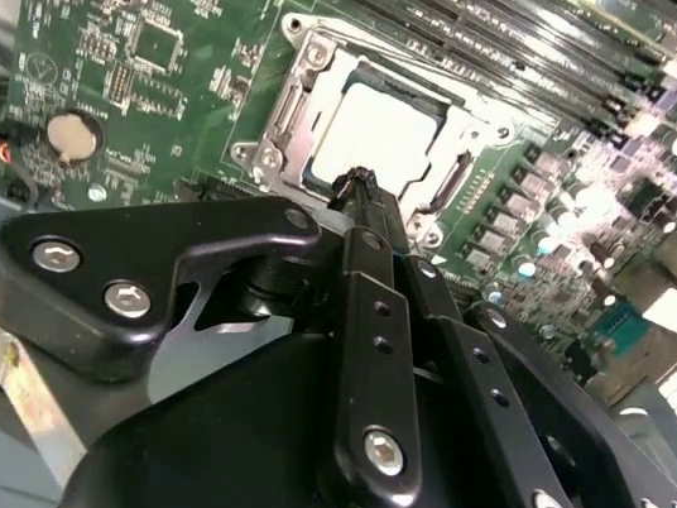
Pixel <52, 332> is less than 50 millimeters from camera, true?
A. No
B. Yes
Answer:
A.
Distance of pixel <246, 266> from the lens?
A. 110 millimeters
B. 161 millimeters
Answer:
A.
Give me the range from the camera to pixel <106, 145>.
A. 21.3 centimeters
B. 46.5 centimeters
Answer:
A.
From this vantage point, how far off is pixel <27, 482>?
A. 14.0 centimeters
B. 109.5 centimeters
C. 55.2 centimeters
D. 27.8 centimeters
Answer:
A.
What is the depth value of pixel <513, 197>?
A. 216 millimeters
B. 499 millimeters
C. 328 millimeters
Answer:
A.
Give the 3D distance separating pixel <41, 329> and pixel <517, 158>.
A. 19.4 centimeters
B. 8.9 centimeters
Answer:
A.
